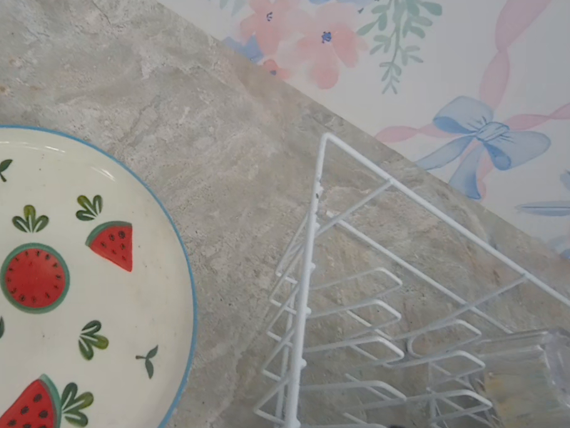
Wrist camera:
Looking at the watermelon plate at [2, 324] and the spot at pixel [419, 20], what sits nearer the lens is the watermelon plate at [2, 324].
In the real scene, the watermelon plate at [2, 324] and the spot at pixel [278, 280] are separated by 22.5 cm, point to point.
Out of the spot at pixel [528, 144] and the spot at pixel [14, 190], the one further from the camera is the spot at pixel [528, 144].
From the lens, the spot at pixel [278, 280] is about 37.4 cm away.
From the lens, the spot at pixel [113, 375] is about 23.2 cm away.
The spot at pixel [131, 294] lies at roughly 25.8 cm from the camera.
